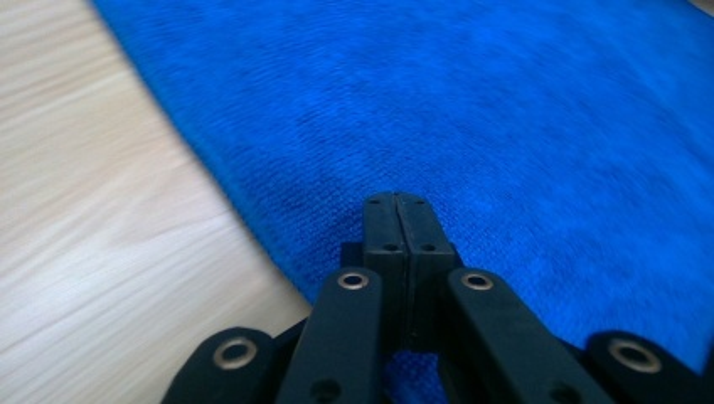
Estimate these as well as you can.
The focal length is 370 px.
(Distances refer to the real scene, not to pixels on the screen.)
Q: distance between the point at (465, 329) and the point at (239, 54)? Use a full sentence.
The estimated distance from the point at (239, 54) to the point at (465, 329) is 0.126 m.

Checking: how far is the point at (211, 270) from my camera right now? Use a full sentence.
Measured from the camera, the point at (211, 270) is 0.113 m away.

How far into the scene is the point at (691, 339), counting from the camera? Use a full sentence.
The point at (691, 339) has a depth from the camera of 0.122 m.

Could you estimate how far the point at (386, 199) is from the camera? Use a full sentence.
The camera's distance to the point at (386, 199) comes out to 0.103 m.

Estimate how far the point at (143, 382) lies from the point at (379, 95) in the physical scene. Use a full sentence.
The 3D distance between the point at (379, 95) and the point at (143, 382) comes to 0.126 m.

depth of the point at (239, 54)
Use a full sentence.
As far as I can tell, the point at (239, 54) is 0.139 m from the camera.

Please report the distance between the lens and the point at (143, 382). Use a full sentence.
From the viewpoint of this photo, the point at (143, 382) is 0.096 m away.

